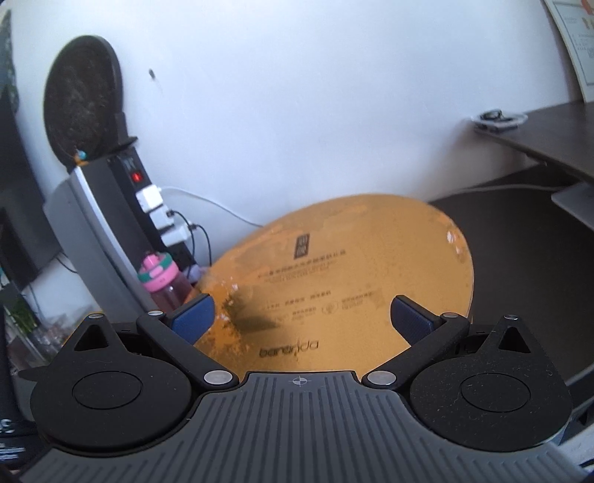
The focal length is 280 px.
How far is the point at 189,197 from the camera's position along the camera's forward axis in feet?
2.069

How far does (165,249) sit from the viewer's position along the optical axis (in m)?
0.576

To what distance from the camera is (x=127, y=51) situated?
1.517 ft

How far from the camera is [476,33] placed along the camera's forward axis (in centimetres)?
36.3

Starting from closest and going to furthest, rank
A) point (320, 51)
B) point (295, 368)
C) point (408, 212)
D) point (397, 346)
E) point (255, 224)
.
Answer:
1. point (397, 346)
2. point (295, 368)
3. point (408, 212)
4. point (320, 51)
5. point (255, 224)

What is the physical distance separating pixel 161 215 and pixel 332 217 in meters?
0.379

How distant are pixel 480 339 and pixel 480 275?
0.295m

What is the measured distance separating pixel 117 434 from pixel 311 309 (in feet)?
0.747

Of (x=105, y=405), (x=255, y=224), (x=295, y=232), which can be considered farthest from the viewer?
(x=255, y=224)

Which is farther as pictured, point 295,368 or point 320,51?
point 320,51

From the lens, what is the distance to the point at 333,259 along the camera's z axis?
0.998 ft

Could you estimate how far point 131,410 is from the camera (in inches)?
1.59

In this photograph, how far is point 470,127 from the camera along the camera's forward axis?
0.463 meters

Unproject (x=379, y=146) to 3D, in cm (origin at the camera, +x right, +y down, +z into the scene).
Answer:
(15.1, -17.7, 52.0)

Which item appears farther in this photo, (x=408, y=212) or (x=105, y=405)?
(x=408, y=212)

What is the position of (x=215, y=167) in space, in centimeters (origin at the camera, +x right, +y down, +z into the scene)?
(-19.8, -15.3, 58.9)

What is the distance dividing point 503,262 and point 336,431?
0.377 m

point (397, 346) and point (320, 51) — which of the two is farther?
point (320, 51)

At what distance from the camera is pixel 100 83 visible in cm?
45.1

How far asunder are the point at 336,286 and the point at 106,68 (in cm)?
68.1

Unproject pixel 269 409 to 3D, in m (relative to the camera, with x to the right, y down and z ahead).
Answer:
(-0.007, 0.035, 0.048)

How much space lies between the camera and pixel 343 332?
215mm

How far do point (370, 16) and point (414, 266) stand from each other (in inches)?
18.66
